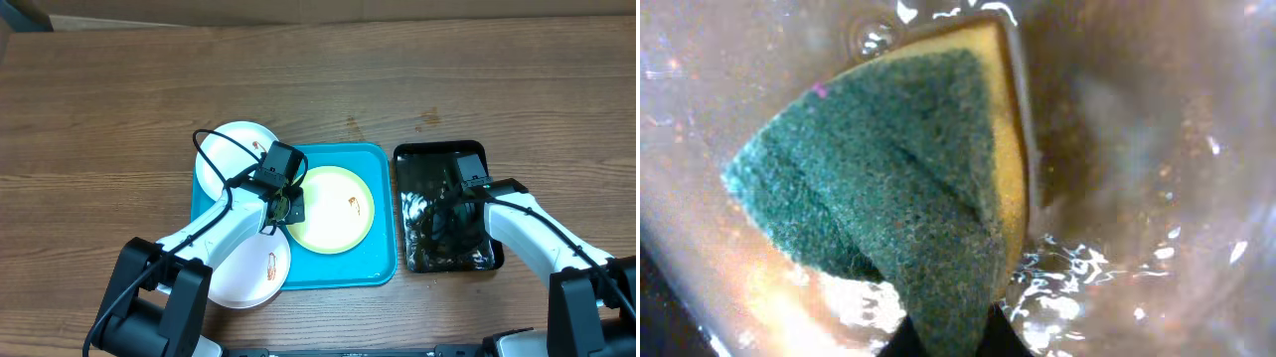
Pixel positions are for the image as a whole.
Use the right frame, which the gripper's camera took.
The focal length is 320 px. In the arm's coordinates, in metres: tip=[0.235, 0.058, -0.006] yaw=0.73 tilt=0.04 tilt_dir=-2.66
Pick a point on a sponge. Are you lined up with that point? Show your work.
Sponge: pixel (908, 189)
Spot straight below the gripper: (954, 284)
Error right in the image ≈ -0.011 m
Error up in the image ≈ 0.035 m
Image right, in the arm's axes = (cos(yaw), sin(yaw)) = (cos(0.73), sin(0.73)) = (0.745, 0.667)
Image up, in the arm's axes = (-sin(yaw), cos(yaw)) = (-0.667, 0.745)
Move = error right × image right + error up × image up = -0.011 × (0.745, 0.667) + 0.035 × (-0.667, 0.745) = (-0.032, 0.019) m
Goal = tip + move = (0.235, 0.058) + (-0.032, 0.019) = (0.203, 0.077) m
Distance to move = √((-0.032)² + 0.019²) = 0.037 m
Lined up (within 0.02 m)? 0.037 ≥ 0.02, so no
